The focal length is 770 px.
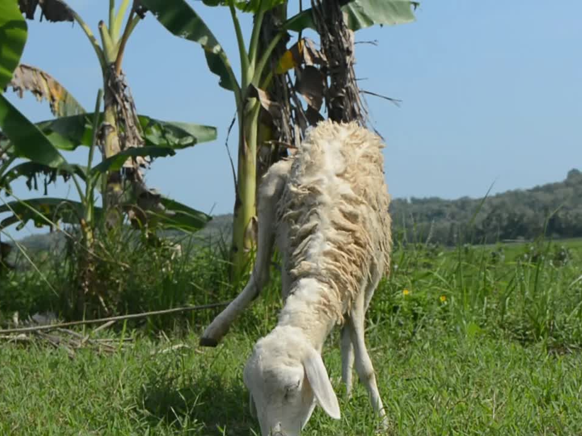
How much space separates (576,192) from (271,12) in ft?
123

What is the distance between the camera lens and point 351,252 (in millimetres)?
4059

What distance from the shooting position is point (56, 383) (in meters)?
5.01

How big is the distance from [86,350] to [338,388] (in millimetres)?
2141

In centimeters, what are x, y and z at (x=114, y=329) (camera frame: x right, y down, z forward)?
(-164, 104, 724)

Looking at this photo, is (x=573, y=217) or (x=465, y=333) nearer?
(x=465, y=333)

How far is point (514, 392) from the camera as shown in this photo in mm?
4510

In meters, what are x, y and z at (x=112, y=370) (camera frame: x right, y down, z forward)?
(-1.19, 1.02, 5.19)

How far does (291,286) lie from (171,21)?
4263mm

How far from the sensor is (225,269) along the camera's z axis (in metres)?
7.43

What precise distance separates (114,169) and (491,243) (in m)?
4.27

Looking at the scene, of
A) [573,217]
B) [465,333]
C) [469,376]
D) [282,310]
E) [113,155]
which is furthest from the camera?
[573,217]

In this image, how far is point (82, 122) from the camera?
8955 millimetres

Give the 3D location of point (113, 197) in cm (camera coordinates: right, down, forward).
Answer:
(-192, -23, 841)

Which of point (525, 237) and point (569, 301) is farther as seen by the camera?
point (525, 237)

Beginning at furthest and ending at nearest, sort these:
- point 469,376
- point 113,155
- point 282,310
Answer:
point 113,155 → point 469,376 → point 282,310

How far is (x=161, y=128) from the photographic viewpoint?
31.3 feet

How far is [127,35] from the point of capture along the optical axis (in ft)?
27.5

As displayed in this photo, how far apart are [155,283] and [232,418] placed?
322 centimetres

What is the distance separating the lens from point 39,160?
786 centimetres

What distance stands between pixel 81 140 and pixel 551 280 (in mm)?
5501

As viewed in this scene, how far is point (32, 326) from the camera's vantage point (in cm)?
715

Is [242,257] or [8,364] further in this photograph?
[242,257]
